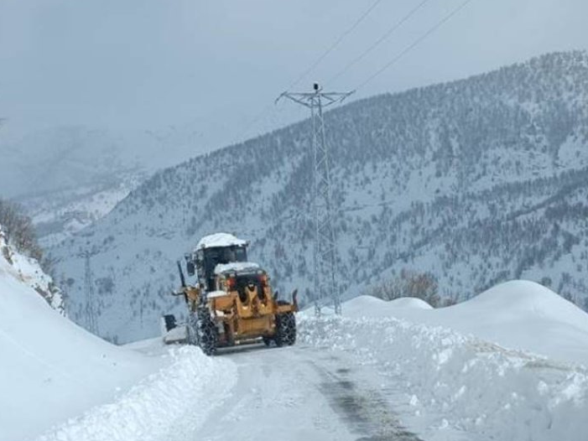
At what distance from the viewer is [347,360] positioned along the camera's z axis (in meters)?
20.2

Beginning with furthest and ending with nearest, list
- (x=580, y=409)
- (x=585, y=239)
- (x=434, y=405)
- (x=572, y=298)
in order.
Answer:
(x=585, y=239) → (x=572, y=298) → (x=434, y=405) → (x=580, y=409)

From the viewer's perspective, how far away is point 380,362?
18.7 metres

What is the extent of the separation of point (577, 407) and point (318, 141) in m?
29.8

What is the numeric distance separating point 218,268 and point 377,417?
1905 cm

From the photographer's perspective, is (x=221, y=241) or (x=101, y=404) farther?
(x=221, y=241)

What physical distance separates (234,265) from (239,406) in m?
16.5

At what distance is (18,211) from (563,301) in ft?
151

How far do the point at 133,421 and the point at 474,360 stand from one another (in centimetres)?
520

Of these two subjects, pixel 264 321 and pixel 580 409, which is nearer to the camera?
pixel 580 409

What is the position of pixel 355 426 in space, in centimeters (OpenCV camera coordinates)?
(73, 245, 1021)

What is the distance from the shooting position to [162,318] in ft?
155

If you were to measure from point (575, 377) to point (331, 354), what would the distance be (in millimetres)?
13149

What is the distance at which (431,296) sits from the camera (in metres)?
70.1

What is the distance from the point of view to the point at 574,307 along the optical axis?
111 feet

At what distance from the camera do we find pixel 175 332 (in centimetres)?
4108

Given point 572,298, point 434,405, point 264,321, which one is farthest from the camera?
point 572,298

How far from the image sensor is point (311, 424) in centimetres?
1058

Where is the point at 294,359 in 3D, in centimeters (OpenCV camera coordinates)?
(3, 348, 2165)

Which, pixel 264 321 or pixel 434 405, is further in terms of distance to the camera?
pixel 264 321

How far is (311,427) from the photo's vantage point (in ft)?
34.0

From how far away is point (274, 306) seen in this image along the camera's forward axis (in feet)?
90.7

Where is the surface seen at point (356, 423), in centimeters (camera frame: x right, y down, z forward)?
(75, 246, 1039)
